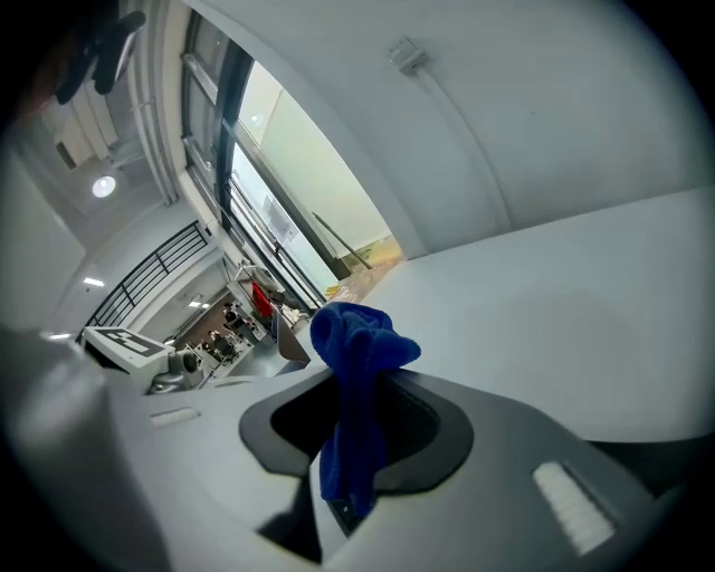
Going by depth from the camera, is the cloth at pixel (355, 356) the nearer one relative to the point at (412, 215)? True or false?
True.
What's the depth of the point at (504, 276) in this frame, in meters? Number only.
0.219
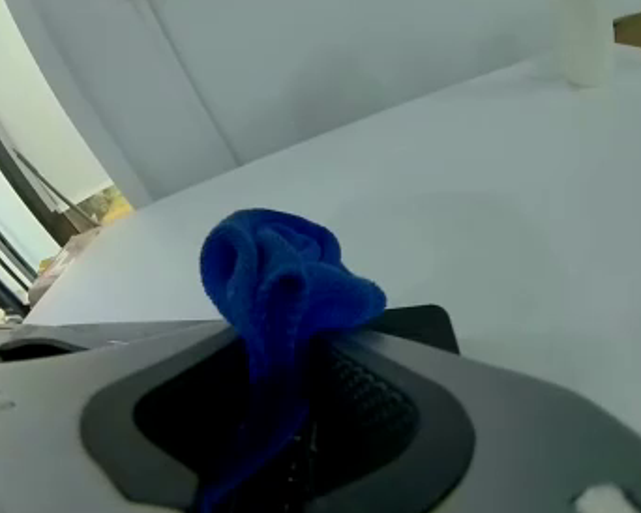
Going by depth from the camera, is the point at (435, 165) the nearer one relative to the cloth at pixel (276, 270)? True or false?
False.
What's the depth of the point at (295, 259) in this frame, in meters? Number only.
0.102
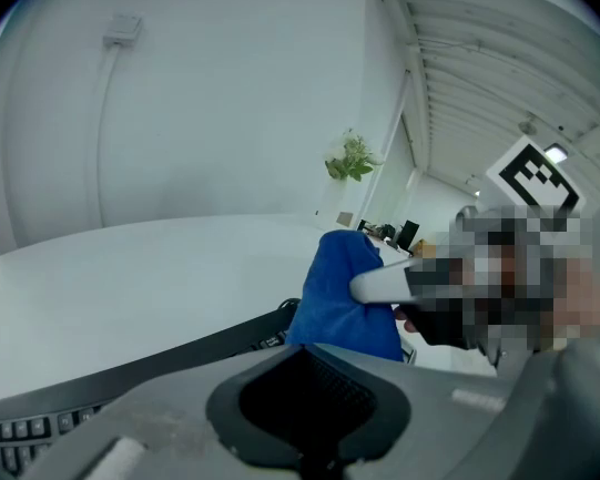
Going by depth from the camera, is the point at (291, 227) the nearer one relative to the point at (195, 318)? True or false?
False.
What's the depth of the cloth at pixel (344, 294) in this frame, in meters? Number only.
0.124
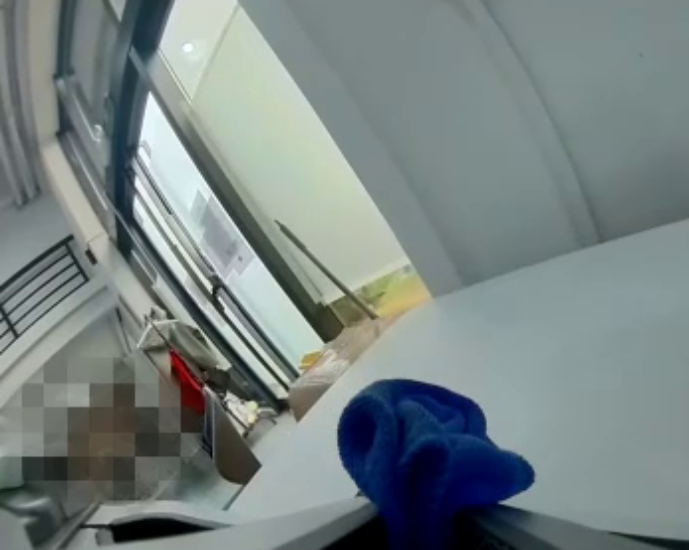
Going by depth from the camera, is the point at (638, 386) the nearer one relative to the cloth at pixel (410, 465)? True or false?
False.
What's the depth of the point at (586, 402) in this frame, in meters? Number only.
0.129
